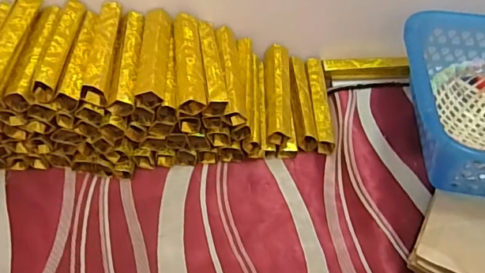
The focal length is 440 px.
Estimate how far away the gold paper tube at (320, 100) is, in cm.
53.2
